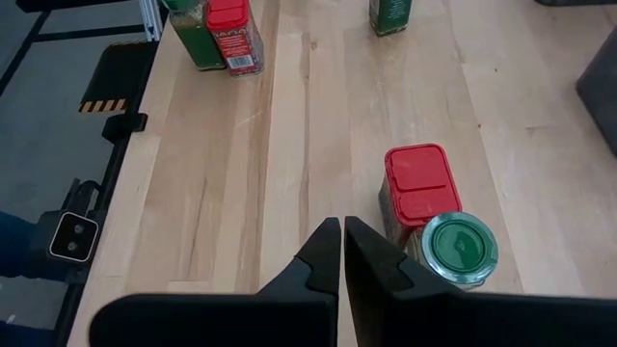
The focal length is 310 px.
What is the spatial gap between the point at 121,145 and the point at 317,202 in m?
0.27

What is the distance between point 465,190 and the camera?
312 millimetres

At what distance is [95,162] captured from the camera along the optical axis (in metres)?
1.47

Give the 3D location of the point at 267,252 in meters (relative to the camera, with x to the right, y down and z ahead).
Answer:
(-0.042, 0.076, 0.310)

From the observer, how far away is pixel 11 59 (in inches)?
75.03

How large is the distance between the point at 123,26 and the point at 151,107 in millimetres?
1955

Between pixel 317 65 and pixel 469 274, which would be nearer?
pixel 469 274

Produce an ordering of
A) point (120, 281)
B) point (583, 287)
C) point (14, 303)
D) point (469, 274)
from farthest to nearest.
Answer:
1. point (14, 303)
2. point (120, 281)
3. point (583, 287)
4. point (469, 274)

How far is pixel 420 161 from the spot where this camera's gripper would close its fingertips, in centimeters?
15.7

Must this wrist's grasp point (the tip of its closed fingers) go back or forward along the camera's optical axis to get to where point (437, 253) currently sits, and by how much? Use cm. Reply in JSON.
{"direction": "forward", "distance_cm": 8.0}

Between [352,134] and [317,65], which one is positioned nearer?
[352,134]

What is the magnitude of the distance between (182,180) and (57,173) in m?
1.53

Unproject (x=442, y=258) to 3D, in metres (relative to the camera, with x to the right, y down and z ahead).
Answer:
(0.080, 0.050, 0.187)

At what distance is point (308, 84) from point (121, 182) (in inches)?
10.07

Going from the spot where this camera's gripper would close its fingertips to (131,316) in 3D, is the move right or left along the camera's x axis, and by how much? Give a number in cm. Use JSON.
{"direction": "left", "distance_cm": 3.1}

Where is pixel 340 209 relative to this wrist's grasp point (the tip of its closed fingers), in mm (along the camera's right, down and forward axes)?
(21, 17, 210)

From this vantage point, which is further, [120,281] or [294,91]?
[294,91]

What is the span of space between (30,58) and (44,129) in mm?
644

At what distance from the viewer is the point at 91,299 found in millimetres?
311

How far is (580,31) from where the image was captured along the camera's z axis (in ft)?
1.25

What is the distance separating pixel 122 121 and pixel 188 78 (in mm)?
103

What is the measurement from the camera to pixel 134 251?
32.8cm

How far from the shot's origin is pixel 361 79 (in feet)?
1.28

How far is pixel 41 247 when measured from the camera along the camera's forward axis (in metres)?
0.29

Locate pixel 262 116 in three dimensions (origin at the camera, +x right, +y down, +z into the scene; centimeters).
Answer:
(-5.8, -7.3, 38.5)

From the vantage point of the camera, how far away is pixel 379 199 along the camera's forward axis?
31.6cm

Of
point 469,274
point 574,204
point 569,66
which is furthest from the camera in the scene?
point 569,66
